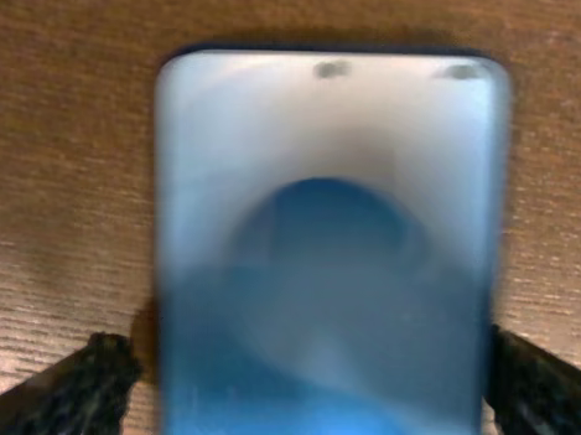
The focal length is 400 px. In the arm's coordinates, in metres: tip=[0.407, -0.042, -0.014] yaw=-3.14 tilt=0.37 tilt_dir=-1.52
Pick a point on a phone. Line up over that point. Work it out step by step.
Phone: pixel (330, 145)
Going straight down, the gripper lands at: (309, 348)
Gap right in the image ≈ 0.004 m
Gap up in the image ≈ 0.049 m
Image right, in the arm's axes = (cos(yaw), sin(yaw)) = (cos(-3.14), sin(-3.14)) = (-1.000, -0.002)
Image up, in the arm's axes = (-sin(yaw), cos(yaw)) = (0.002, -1.000)
Move = gap right × image right + gap up × image up = 0.004 × (-1.000, -0.002) + 0.049 × (0.002, -1.000) = (-0.004, -0.049) m
New position = tip + move = (0.407, -0.042) + (-0.004, -0.049) = (0.403, -0.091) m
Length of the move = √((-0.004)² + (-0.049)²) = 0.049 m
Lined up before the move (within 0.02 m)? 0.049 ≥ 0.02, so no
